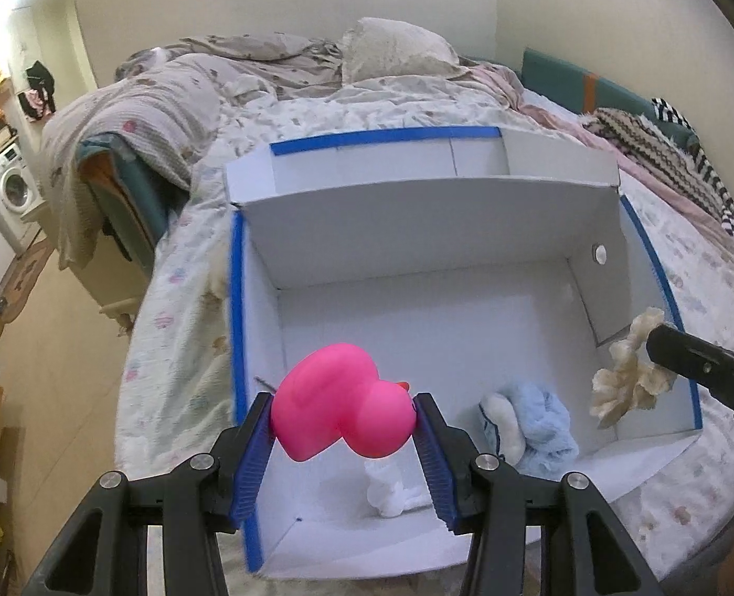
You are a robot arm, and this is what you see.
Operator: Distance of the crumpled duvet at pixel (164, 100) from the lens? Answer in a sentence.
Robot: The crumpled duvet at pixel (164, 100) has a depth from the camera of 42.0cm.
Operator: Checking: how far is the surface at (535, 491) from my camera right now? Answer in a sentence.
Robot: By my estimate, the surface at (535, 491) is 6.7cm from the camera.
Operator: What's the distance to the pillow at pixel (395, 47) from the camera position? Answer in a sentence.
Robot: In camera coordinates, the pillow at pixel (395, 47) has a depth of 86.9cm.
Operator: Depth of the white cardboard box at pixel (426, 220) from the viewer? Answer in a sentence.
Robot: The estimated depth of the white cardboard box at pixel (426, 220) from the camera is 24.9cm.
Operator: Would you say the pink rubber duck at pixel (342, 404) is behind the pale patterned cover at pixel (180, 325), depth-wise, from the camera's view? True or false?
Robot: False
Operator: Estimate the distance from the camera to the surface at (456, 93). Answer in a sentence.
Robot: Looking through the camera, the surface at (456, 93) is about 86.8cm away.
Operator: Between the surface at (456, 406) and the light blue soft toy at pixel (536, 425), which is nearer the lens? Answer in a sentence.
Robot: When the light blue soft toy at pixel (536, 425) and the surface at (456, 406) are compared by distance to the camera, the closer is the light blue soft toy at pixel (536, 425).
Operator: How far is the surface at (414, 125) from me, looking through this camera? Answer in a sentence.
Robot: The distance between the lens and the surface at (414, 125) is 67.3cm.
